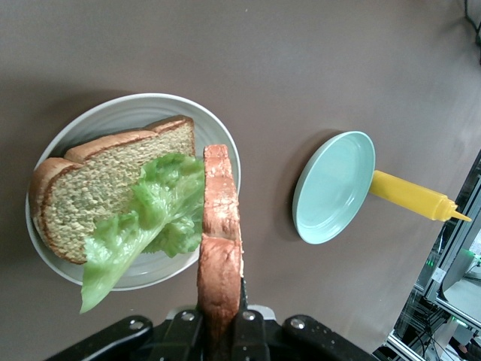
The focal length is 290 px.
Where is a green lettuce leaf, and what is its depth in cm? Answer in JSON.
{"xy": [162, 219], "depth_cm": 26.5}
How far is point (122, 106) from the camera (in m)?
0.232
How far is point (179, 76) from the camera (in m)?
0.269
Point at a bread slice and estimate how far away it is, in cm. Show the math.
Location: (80, 188)
Endpoints: (39, 235), (155, 121)
Span in pixels = sqrt((155 - 39)**2 + (235 - 121)**2) = 163 px
Physical span ~ 12.6 cm
Depth = focal length * physical span / span in pixels = 290 * 12.6 / 163 = 22.4 cm
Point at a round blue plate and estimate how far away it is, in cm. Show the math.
Location: (333, 186)
Endpoints: (303, 239), (362, 133)
Span in pixels = sqrt((362 - 303)**2 + (239 - 133)**2) = 121 px
Physical span ~ 19.3 cm
Depth = focal length * physical span / span in pixels = 290 * 19.3 / 121 = 46.3 cm
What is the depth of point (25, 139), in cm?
21.8
